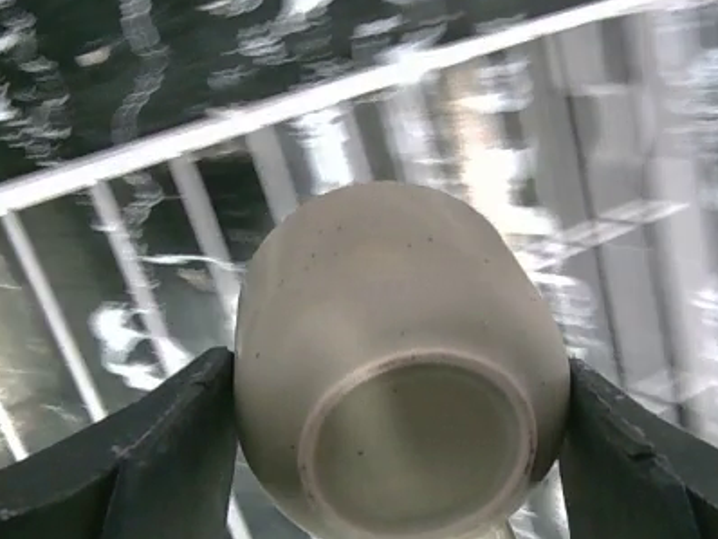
If I'm looking through this camera, how far away is the spot at pixel (35, 406)?
Options: 15 cm | 27 cm | 8 cm | 48 cm

27 cm

Give me the depth of the spot at pixel (453, 146).
Options: 15 cm | 116 cm | 30 cm | 59 cm

30 cm

Estimate the real-world distance between the spot at pixel (35, 406) and the spot at pixel (53, 352).
Options: 5 cm | 2 cm

2 cm

distance from camera to the spot at pixel (18, 375)?
Options: 50 cm | 27 cm

27 cm

Of the spot at pixel (53, 352) and the spot at pixel (361, 428), which one is farther from the camera?
Options: the spot at pixel (361, 428) | the spot at pixel (53, 352)

the spot at pixel (53, 352)

closer one? the spot at pixel (311, 157) / the spot at pixel (18, 509)
Options: the spot at pixel (311, 157) | the spot at pixel (18, 509)

the spot at pixel (18, 509)

